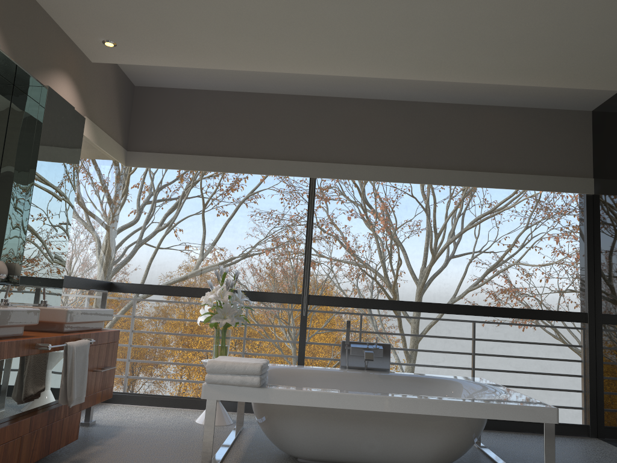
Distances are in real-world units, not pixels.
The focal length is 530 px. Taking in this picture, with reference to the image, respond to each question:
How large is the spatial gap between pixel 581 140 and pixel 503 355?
405 centimetres

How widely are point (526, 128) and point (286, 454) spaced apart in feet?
12.0

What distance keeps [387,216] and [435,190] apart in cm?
1113

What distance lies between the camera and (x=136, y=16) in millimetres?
3538

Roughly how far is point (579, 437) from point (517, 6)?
366cm

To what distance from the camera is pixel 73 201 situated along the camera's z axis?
160 inches

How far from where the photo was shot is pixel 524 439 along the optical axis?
445cm

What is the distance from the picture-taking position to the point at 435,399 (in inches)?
115

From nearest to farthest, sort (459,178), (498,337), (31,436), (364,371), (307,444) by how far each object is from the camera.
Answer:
1. (31,436)
2. (307,444)
3. (364,371)
4. (459,178)
5. (498,337)

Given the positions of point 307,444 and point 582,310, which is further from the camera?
point 582,310

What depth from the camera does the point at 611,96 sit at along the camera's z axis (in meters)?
4.79

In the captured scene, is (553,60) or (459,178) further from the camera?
(459,178)

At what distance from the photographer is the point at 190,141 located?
5.14 m

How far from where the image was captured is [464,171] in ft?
16.5

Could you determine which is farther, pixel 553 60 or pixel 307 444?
pixel 553 60

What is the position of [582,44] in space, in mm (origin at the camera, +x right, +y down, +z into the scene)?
(1811, -1196, 3527)

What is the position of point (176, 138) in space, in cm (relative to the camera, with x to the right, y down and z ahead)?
(-127, -84, 515)

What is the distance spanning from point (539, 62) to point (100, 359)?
369cm

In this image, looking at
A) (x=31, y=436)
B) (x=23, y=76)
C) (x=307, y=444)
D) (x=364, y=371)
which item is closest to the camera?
(x=31, y=436)

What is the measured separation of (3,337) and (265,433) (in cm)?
163

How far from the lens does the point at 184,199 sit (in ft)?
58.1

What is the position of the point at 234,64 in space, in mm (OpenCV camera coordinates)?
(-572, -1255, 4143)

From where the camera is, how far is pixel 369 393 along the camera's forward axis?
297 cm
